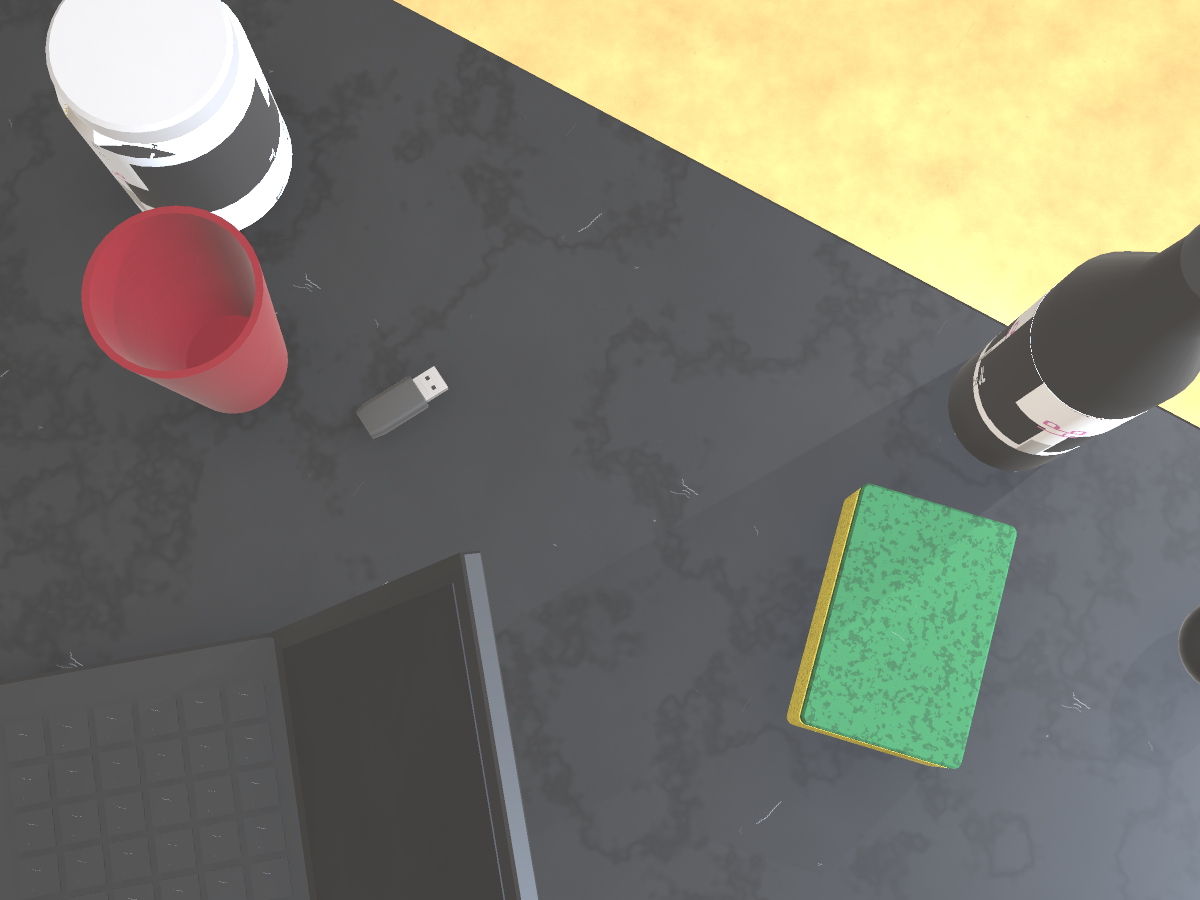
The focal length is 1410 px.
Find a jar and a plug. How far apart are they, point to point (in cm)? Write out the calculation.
Jar: pixel (172, 103), depth: about 54.9 cm
Plug: pixel (400, 402), depth: about 64.3 cm
Difference in the image plane: about 13.6 cm
Depth difference = 64.3 - 54.9 = 9.4 cm
Straight-line distance = sqrt(difference in the image plane^2 + depth difference^2) = sqrt(13.6^2 + 9.4^2) = 16.5 cm
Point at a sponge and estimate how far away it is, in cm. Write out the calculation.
Pixel: (903, 626)
Opposite edges: (871, 748), (936, 504)
Span in the image = sqrt((936 - 871)^2 + (748 - 504)^2) = 253 px
True span: about 10.8 cm
Distance = focal length * true span / span in the image = 1410 * 10.8 / 253 = 60.2 cm
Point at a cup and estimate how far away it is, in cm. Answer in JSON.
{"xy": [186, 308], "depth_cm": 62.8}
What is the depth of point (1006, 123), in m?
1.34
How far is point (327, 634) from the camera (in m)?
0.57
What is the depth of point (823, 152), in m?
1.33
